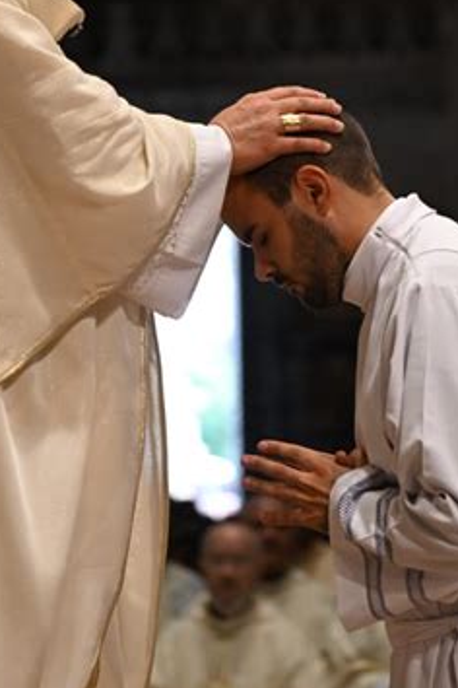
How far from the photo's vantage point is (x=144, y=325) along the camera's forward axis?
3608mm

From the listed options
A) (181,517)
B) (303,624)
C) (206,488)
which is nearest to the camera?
(303,624)

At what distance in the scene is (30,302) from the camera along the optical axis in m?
3.45

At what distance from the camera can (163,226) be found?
349 cm

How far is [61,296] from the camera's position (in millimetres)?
3476

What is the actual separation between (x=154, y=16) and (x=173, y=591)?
5.86 metres

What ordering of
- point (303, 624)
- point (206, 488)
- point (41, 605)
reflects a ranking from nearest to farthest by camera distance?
point (41, 605) → point (303, 624) → point (206, 488)

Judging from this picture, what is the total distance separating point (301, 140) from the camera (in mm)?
3578

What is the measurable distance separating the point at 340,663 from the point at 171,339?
6016mm

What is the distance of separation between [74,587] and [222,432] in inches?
435

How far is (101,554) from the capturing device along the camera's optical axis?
136 inches

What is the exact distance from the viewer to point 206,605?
30.1 ft

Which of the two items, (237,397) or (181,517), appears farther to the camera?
(237,397)

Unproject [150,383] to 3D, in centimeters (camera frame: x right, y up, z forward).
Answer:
(-13, -6, 362)

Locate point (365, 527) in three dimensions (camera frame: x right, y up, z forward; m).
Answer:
(0.20, -0.27, 3.42)

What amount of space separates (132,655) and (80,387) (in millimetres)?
461

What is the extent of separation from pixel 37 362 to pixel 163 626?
5873 mm

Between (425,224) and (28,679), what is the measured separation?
0.93 m

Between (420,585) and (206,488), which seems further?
(206,488)

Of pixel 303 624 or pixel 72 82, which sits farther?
pixel 303 624

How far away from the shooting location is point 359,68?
14.1 meters

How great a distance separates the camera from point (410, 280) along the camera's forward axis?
3442 mm

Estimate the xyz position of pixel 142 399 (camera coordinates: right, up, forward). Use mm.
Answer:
(-136, -87, 3568)
